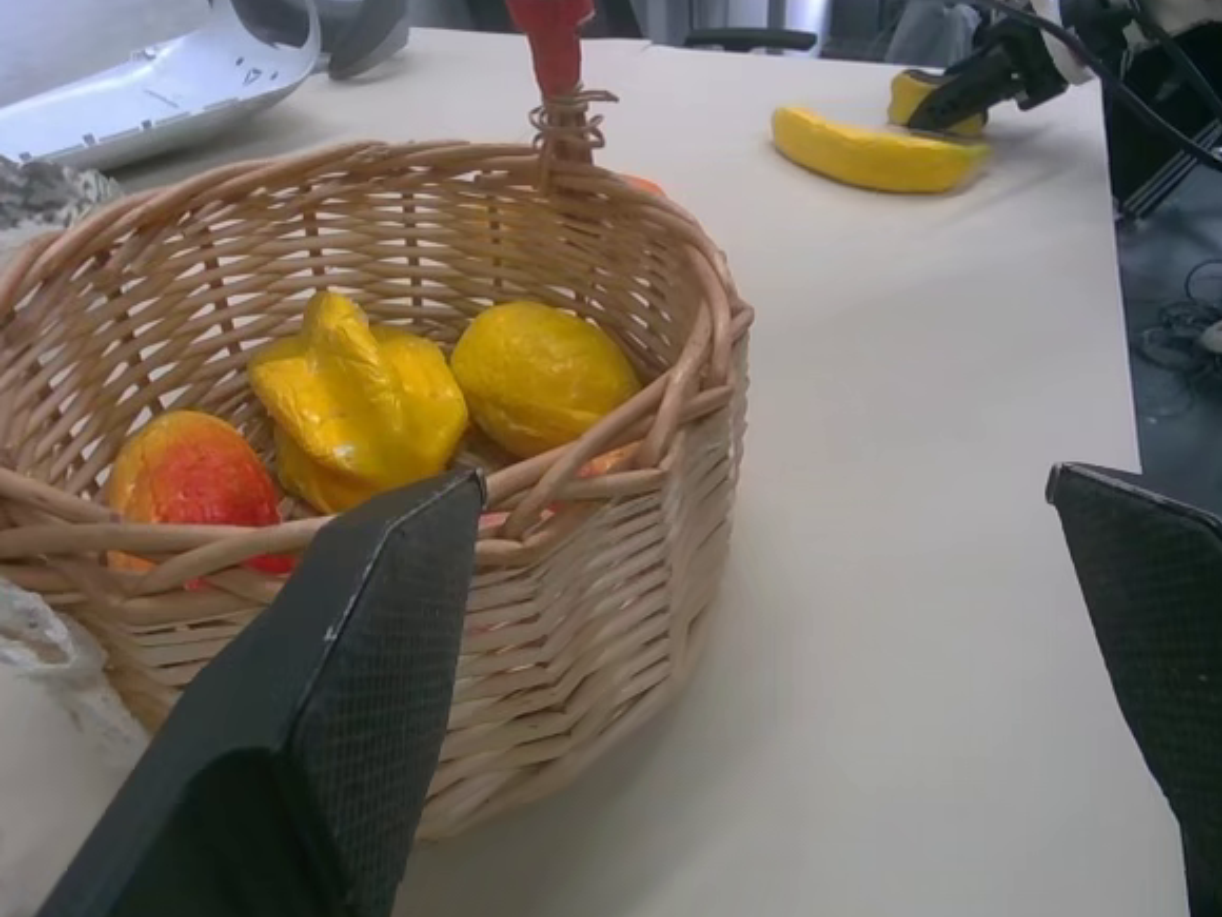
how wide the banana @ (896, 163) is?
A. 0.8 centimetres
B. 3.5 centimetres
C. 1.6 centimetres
B
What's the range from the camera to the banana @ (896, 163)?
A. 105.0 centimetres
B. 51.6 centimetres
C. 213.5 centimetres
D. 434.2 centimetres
B
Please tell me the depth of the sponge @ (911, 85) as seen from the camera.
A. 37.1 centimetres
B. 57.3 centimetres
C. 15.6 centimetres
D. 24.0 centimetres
B
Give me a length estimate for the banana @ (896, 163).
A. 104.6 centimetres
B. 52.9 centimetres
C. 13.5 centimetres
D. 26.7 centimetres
C
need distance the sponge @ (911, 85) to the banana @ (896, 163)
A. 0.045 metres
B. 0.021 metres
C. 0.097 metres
C
